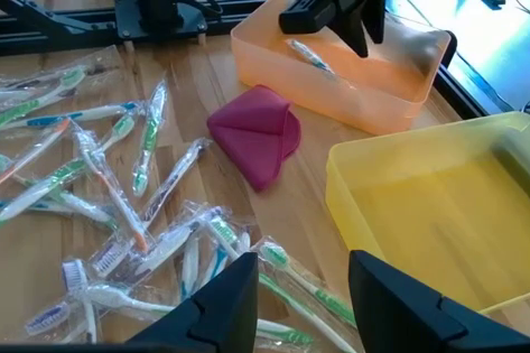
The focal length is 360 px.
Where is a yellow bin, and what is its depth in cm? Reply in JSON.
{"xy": [467, 201], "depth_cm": 40.3}
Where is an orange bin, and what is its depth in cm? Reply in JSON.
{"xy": [373, 99], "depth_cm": 41.5}
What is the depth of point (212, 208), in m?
0.349
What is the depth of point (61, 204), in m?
0.350
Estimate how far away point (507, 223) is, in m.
0.386
